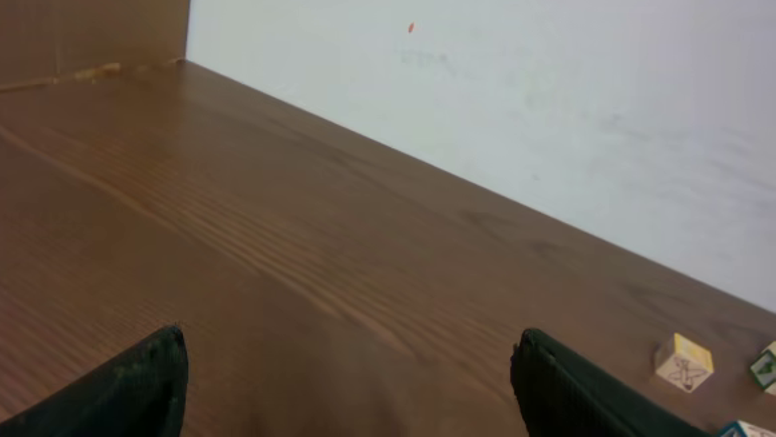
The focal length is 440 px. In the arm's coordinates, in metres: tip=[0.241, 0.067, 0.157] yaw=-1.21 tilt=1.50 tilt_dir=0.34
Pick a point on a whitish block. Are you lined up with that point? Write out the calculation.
Whitish block: pixel (683, 357)
Spot straight below the gripper: below the image
Gap right in the image ≈ 0.334 m
Gap up in the image ≈ 0.182 m
Image right, in the arm's axes = (cos(yaw), sin(yaw)) = (cos(-1.21), sin(-1.21)) = (0.353, -0.936)
Image up, in the arm's axes = (-sin(yaw), cos(yaw)) = (0.936, 0.353)
Move = gap right × image right + gap up × image up = 0.334 × (0.353, -0.936) + 0.182 × (0.936, 0.353) = (0.288, -0.248) m
Target = tip + move = (0.241, 0.067) + (0.288, -0.248) = (0.529, -0.181) m
Length of the move = √(0.288² + (-0.248)²) = 0.380 m
Lined up (within 0.02 m)? 0.380 ≥ 0.02, so no
